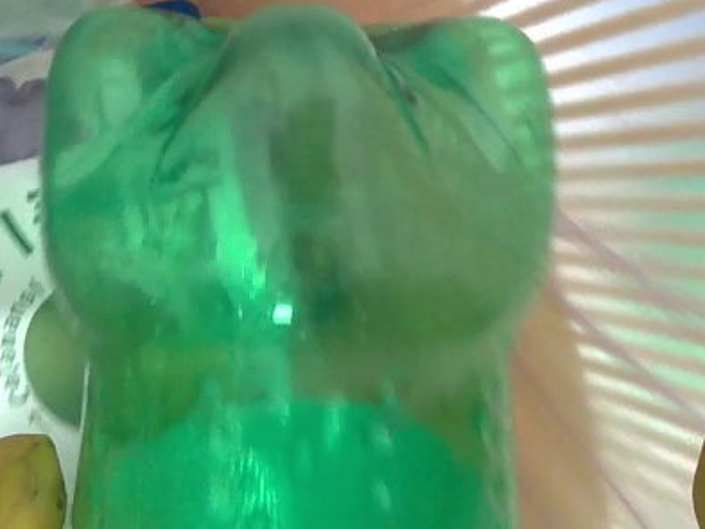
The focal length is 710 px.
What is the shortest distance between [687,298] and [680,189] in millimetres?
21

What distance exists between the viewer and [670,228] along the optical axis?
0.126 m

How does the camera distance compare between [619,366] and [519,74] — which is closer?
[519,74]

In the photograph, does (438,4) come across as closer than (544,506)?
Yes

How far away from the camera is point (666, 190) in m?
0.123

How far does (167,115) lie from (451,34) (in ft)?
0.114

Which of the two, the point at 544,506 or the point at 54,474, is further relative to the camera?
the point at 544,506

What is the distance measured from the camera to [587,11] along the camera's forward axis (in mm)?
120

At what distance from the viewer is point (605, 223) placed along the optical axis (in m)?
0.137

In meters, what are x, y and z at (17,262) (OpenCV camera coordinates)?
(-0.056, 0.000, 0.118)

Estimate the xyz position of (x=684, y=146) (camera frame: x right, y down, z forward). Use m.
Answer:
(0.056, -0.020, 0.116)

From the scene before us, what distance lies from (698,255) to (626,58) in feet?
0.121

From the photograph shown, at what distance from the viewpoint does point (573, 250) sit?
0.148 meters

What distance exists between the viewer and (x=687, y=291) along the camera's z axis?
12.7 centimetres

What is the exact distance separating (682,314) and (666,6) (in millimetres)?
56

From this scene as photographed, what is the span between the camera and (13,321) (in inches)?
4.73

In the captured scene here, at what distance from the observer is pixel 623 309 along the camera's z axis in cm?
14.2
